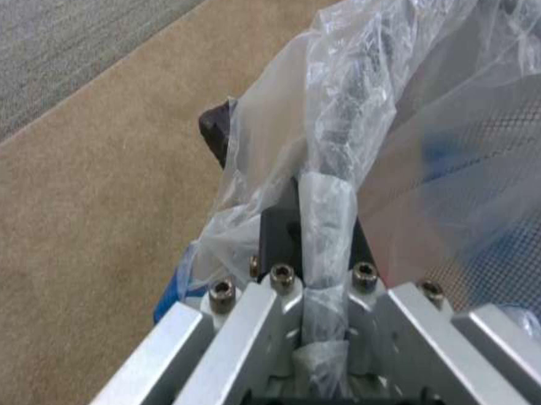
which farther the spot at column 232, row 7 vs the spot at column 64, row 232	spot at column 232, row 7
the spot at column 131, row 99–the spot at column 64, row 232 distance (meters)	0.239
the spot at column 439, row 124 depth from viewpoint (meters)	0.176
